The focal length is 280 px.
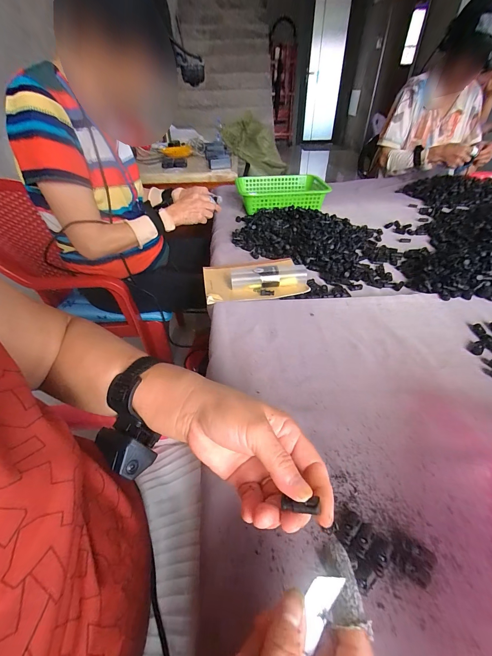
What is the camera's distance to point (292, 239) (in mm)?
750

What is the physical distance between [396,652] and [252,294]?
494mm

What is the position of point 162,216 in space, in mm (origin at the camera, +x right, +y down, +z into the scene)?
(-213, -284, 722)

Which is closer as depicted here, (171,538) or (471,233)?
(171,538)

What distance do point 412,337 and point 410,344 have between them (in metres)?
0.020

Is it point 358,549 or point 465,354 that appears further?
point 465,354

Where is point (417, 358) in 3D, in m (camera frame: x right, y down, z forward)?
(0.261, 0.046, 0.430)

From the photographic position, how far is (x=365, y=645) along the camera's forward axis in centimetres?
16.1

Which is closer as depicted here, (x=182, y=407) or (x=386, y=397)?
(x=182, y=407)

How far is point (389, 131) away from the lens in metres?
1.161

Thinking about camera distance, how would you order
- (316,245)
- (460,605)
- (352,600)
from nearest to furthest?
(352,600), (460,605), (316,245)

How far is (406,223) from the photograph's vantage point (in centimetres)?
88.7

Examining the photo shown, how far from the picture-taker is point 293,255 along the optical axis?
2.280ft

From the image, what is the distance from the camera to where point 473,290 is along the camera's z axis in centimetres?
55.2

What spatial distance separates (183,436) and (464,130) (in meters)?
1.722

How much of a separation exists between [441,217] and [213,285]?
2.549 ft

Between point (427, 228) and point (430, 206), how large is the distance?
0.201 meters

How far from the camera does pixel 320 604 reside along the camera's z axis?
0.177 m

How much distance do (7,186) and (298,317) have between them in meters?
0.855

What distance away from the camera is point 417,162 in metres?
1.171

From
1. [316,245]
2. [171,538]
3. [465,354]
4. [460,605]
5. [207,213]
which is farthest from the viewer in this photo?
[207,213]

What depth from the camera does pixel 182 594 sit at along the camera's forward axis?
0.289 meters

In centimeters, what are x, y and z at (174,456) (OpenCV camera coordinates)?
(-10.5, 18.7, 41.3)
